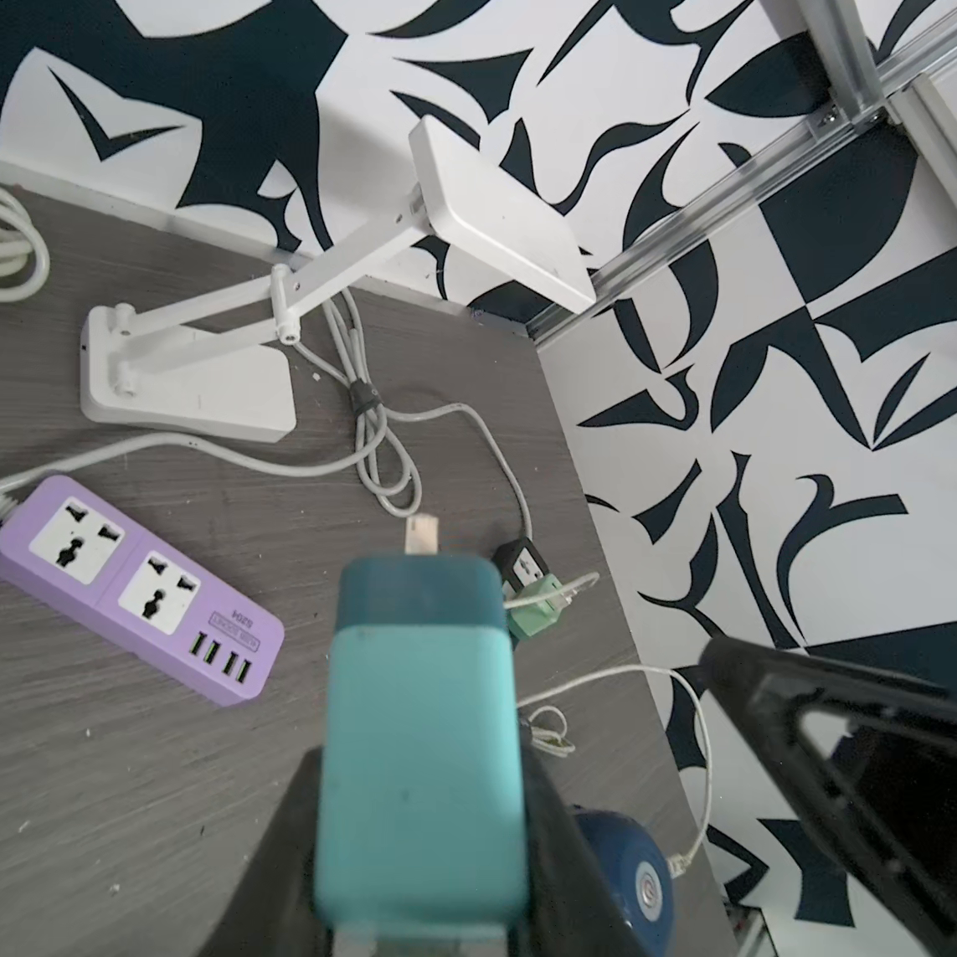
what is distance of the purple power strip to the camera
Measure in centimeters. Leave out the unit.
29.1
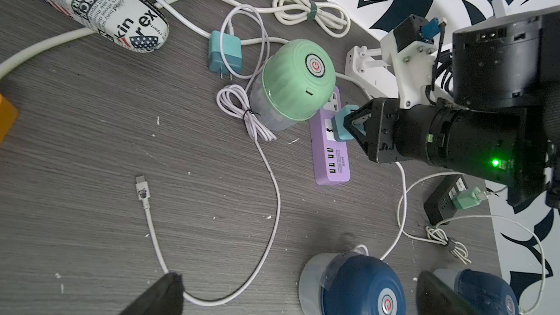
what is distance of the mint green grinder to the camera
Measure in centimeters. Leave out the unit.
26.9
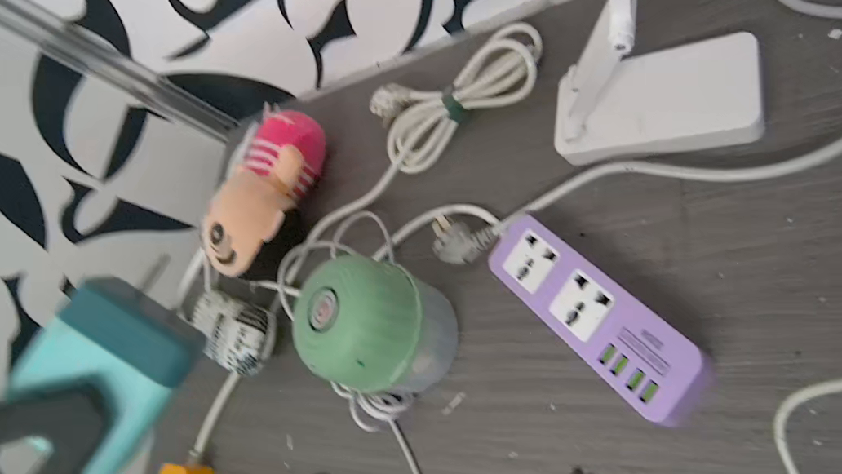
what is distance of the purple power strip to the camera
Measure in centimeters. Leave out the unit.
31.8
